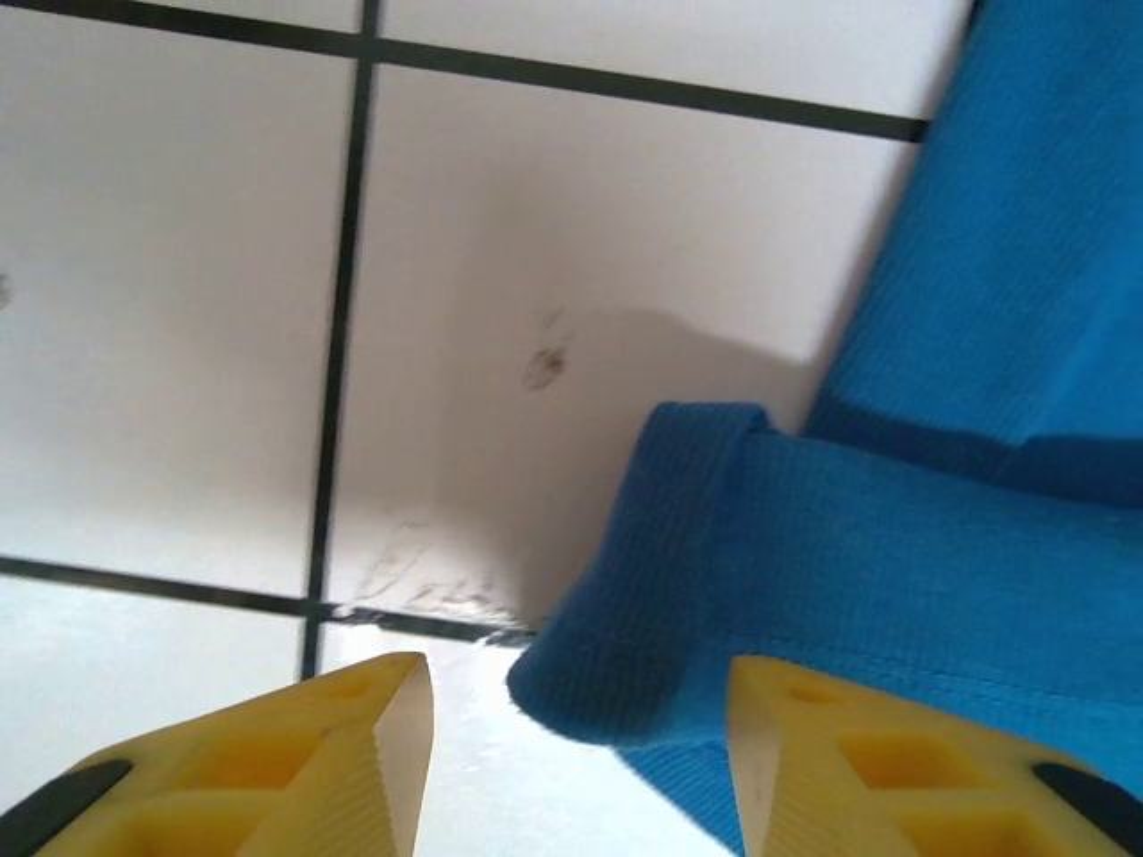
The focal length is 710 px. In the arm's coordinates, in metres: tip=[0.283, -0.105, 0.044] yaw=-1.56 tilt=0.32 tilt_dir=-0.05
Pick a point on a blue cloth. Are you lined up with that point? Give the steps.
Blue cloth: pixel (993, 447)
Where the gripper would land: (577, 671)
Error right in the image ≈ 0.074 m
Error up in the image ≈ 0.027 m
Image right, in the arm's axes = (cos(yaw), sin(yaw)) = (cos(-1.56), sin(-1.56)) = (0.011, -1.000)
Image up, in the arm's axes = (-sin(yaw), cos(yaw)) = (1.000, 0.011)
Move = error right × image right + error up × image up = 0.074 × (0.011, -1.000) + 0.027 × (1.000, 0.011) = (0.028, -0.074) m
Target = tip + move = (0.283, -0.105) + (0.028, -0.074) = (0.311, -0.179) m
Distance to move = √(0.028² + (-0.074)²) = 0.079 m
Lined up (within 0.02 m)? 0.079 ≥ 0.02, so no
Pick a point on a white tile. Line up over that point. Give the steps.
White tile: pixel (172, 161)
Where the gripper would land: (577, 671)
Error right in the image ≈ -0.069 m
Error up in the image ≈ 0.077 m
Image right, in the arm's axes = (cos(yaw), sin(yaw)) = (cos(-1.56), sin(-1.56)) = (0.011, -1.000)
Image up, in the arm's axes = (-sin(yaw), cos(yaw)) = (1.000, 0.011)
Move = error right × image right + error up × image up = -0.069 × (0.011, -1.000) + 0.077 × (1.000, 0.011) = (0.076, 0.070) m
Target = tip + move = (0.283, -0.105) + (0.076, 0.070) = (0.359, -0.035) m
Distance to move = √(0.076² + 0.070²) = 0.103 m
Lined up already (within 0.02 m)? 0.103 ≥ 0.02, so no
